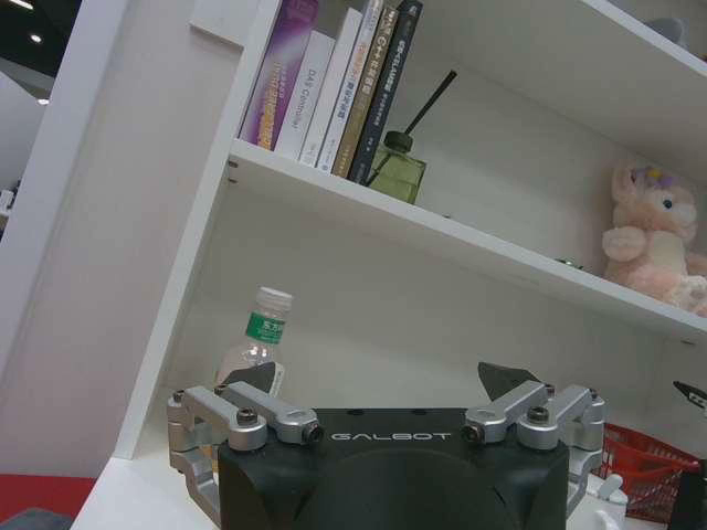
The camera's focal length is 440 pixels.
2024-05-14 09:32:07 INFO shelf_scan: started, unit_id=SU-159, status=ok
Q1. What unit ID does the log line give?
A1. SU-159

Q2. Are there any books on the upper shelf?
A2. Yes, several books.

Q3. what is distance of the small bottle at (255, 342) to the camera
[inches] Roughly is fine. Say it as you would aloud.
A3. Nineteen inches.

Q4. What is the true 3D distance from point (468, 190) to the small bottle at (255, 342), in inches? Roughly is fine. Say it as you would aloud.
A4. Twenty inches.

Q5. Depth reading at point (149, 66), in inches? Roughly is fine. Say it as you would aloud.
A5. Twenty-five inches.

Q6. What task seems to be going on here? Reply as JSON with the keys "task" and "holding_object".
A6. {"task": "a robot gripper is facing shelves of items, perhaps about to pick something up or put it away", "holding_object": false}

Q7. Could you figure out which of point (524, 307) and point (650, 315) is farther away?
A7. Point (524, 307).

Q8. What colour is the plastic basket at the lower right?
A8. Red.

